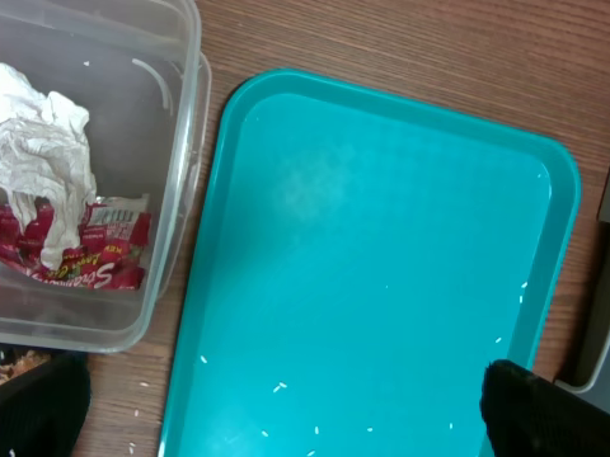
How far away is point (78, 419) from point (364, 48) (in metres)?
0.306

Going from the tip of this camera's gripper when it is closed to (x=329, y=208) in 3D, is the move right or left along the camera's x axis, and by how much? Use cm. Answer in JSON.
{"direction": "right", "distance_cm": 2.4}

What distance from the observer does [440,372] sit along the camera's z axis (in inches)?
14.45

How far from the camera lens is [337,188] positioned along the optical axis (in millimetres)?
325

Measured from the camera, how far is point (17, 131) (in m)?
0.239

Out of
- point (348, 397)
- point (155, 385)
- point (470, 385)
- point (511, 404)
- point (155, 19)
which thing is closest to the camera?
point (511, 404)

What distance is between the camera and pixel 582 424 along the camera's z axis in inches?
2.64

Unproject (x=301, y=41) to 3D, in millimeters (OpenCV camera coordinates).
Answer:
(-3, -139, 306)

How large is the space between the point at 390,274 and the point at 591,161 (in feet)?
0.694

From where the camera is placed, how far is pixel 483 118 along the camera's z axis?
34.6cm

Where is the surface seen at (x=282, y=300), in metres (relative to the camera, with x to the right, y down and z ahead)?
(-0.018, 0.057, 0.327)

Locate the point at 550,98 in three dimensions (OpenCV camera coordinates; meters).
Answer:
(0.209, -0.111, 0.358)

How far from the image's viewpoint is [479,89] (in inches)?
13.49

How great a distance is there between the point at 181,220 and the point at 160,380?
0.421ft

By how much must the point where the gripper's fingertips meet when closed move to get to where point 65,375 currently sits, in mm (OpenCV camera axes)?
(-45, -4, -12)

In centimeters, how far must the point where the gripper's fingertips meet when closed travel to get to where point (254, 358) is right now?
24.6

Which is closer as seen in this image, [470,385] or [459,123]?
[459,123]

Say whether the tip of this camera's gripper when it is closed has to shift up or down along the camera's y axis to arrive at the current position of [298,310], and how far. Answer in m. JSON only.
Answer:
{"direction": "down", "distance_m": 0.032}

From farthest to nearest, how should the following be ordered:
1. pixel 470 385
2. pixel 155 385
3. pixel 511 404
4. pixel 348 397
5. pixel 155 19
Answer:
pixel 470 385 → pixel 348 397 → pixel 155 385 → pixel 155 19 → pixel 511 404

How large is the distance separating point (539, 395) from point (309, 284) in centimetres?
25.7

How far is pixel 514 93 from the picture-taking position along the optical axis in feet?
1.148

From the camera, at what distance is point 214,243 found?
309mm

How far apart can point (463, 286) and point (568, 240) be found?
4.41 inches

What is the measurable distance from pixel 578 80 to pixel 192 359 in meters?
0.399

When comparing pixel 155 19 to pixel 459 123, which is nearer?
pixel 155 19

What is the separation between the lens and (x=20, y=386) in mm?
71
